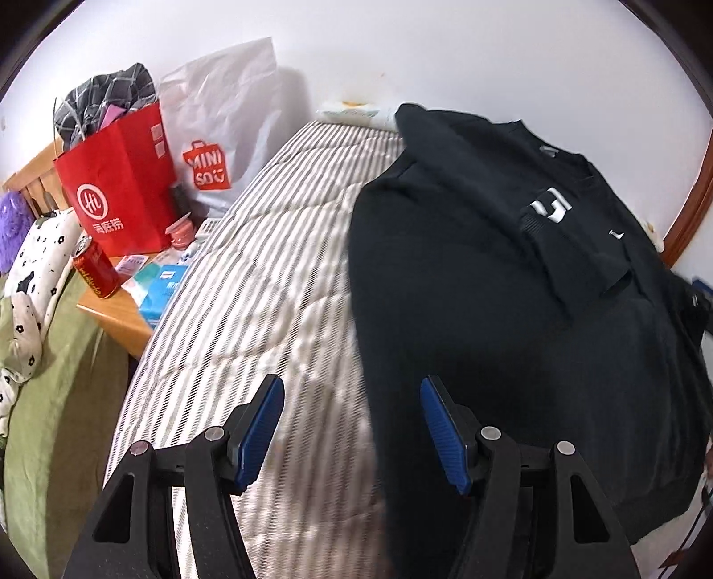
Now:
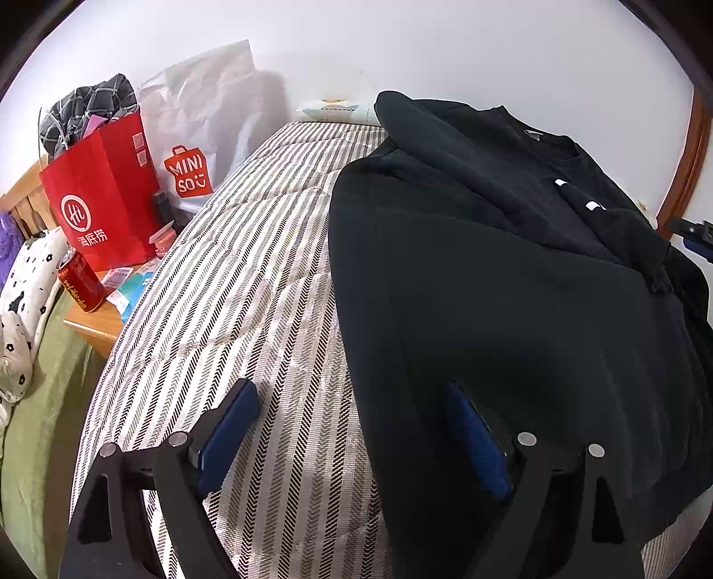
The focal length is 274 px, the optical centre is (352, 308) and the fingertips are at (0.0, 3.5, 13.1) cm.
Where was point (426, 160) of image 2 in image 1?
[441, 180]
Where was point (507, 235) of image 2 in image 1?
[508, 266]
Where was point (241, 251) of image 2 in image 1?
[266, 266]
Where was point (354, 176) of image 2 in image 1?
[372, 196]
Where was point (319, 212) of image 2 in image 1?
[339, 231]
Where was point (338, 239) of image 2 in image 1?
[356, 262]
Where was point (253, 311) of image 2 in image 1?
[279, 328]
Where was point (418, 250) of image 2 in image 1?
[427, 279]
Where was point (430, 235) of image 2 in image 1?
[438, 265]
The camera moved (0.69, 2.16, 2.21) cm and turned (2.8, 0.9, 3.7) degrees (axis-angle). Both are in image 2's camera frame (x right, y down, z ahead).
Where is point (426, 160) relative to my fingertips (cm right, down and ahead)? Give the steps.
In image 1: (441, 180)
Lens distortion: too large to triangulate
Estimated depth ~ 21.8 cm
Right of the camera ~ 6.8 cm
Down from the camera ~ -13.5 cm
Offset = (right, down, depth) - fingertips = (6.8, -13.5, 21.8) - (0.0, 3.5, 13.1) = (6.8, -17.0, 8.7) cm
Would closing now pinch that exact spot? no
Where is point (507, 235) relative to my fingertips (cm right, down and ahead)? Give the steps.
In image 1: (508, 266)
Lens distortion: too large to triangulate
Estimated depth ~ 16.8 cm
Right of the camera ~ 11.0 cm
Down from the camera ~ -5.2 cm
Offset = (right, down, depth) - fingertips = (11.0, -5.2, 16.8) - (0.0, 3.5, 13.1) = (11.0, -8.7, 3.7) cm
Would closing now pinch that exact spot? no
